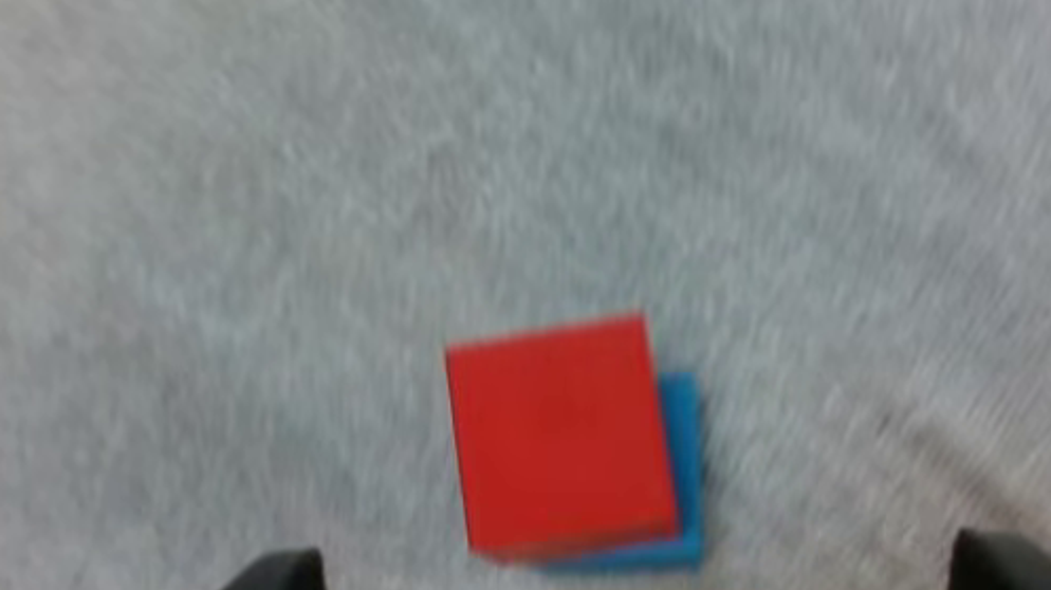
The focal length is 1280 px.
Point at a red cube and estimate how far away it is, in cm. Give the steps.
Position in the image: (559, 434)
Edges: (456, 460), (665, 424)
Size in pixels = √((665 − 456)² + (460 − 424)²) = 212 px
Actual size ≈ 4.2 cm
Depth = focal length × actual size / size in pixels = 1280 × 4.2 / 212 = 25.4 cm
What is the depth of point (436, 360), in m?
0.322
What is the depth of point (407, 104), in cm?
33.9
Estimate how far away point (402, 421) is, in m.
0.319
